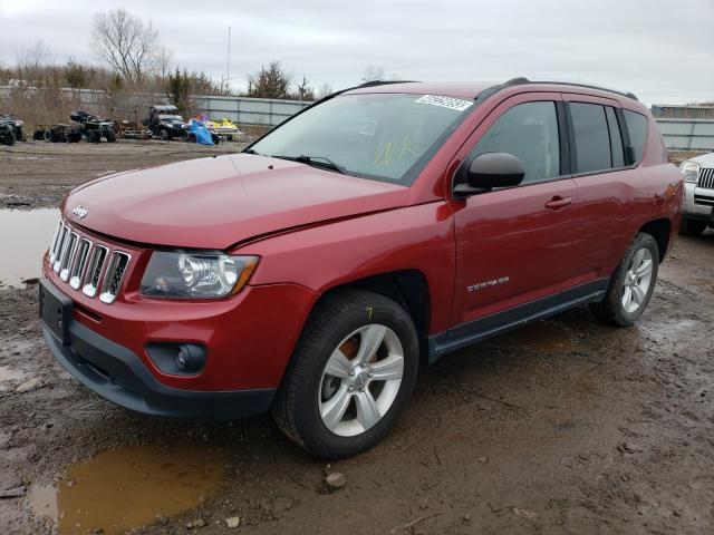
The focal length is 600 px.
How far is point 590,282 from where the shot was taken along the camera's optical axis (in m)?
4.27

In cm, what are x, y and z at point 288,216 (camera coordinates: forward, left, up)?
(256, 29, 22)

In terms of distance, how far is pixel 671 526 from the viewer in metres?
2.60

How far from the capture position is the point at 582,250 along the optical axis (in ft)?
13.0

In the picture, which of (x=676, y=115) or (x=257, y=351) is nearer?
(x=257, y=351)

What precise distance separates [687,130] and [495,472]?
32.2 m

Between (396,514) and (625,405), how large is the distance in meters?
1.84

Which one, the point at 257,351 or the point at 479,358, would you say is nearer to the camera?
the point at 257,351

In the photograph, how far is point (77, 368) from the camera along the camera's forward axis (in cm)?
271

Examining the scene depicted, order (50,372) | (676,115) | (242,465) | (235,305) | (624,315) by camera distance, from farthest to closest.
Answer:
(676,115) → (624,315) → (50,372) → (242,465) → (235,305)

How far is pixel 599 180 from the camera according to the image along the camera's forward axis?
4074mm

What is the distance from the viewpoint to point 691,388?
3.95m

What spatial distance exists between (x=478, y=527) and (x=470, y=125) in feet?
6.61

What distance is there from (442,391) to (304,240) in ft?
5.47

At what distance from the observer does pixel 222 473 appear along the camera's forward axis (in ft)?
9.25

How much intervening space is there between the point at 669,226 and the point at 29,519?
193 inches

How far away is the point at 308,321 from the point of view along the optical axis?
264 centimetres

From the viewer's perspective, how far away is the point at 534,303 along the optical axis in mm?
3762

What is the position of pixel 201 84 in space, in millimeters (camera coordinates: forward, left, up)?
(49281, 12777, 15066)

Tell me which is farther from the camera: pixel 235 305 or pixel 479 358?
pixel 479 358

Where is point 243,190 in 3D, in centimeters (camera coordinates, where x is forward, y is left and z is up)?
(285, 54, 37)

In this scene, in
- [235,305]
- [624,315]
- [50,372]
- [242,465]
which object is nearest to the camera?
[235,305]

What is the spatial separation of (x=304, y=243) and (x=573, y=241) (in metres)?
2.10
